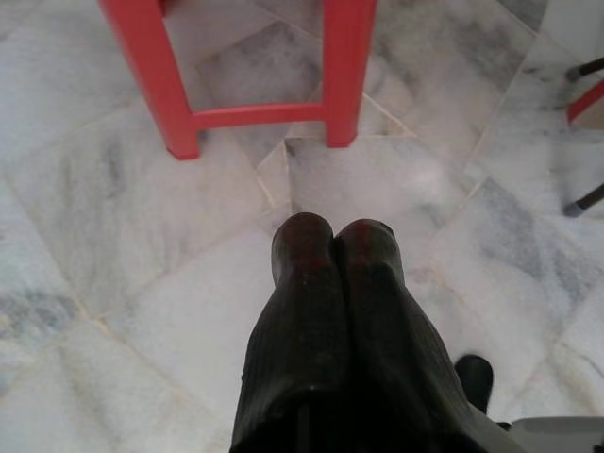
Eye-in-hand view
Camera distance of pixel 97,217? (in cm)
66.9 centimetres
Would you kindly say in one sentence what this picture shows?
It shows a dark gripper pointing over a pale marbled floor, with the red legs of a piece of furniture ahead of it.
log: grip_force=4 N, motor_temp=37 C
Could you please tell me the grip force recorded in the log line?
The recorded grip force is 4 N.
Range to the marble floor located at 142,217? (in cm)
67.0 centimetres
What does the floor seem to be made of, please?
Marble or similar stone
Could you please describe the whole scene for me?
The camera looks down at a pale floor with grey marbling and thin lines between its irregular pieces. The dark fingers of a gripper reach in from the bottom, and the legs and crossbar of a red piece of furniture stand at the top. Some dark-tipped legs and a bit of red show at the right edge, and a small dark rounded object is near the bottom right.
